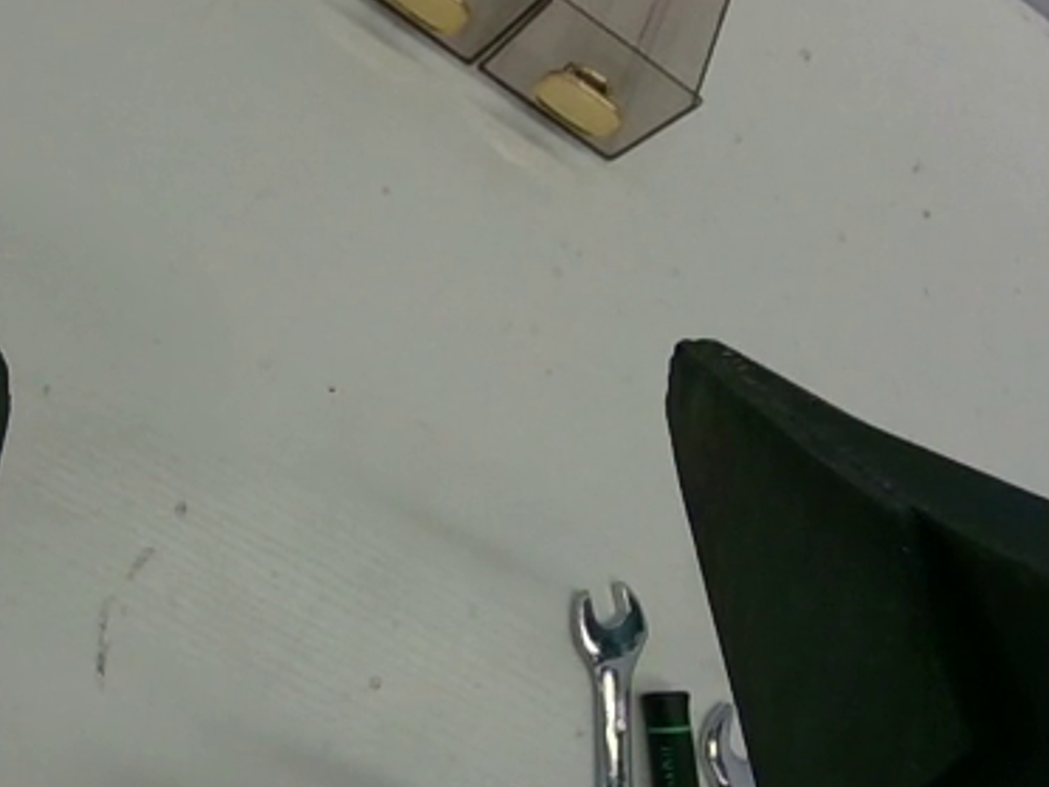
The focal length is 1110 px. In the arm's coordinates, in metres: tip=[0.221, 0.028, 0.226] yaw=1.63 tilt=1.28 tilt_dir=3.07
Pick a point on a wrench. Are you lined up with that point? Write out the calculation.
Wrench: at (610, 641)
Going straight down, the gripper lands at: (66, 537)
Offset right in the image: about 0.209 m
Offset up in the image: about -0.031 m
Image right, in the arm's axes = (cos(yaw), sin(yaw)) = (cos(1.63), sin(1.63)) = (-0.059, 0.998)
Image up, in the arm's axes = (-sin(yaw), cos(yaw)) = (-0.998, -0.059)
Move = offset right * image right + offset up * image up = 0.209 * (-0.059, 0.998) + (-0.031) * (-0.998, -0.059) = (0.019, 0.210) m
Target = tip + move = (0.221, 0.028) + (0.019, 0.210) = (0.240, 0.238) m
Distance to move = sqrt(0.019^2 + 0.210^2) = 0.211 m
Lined up (within 0.02 m)? 0.211 >= 0.02, so no
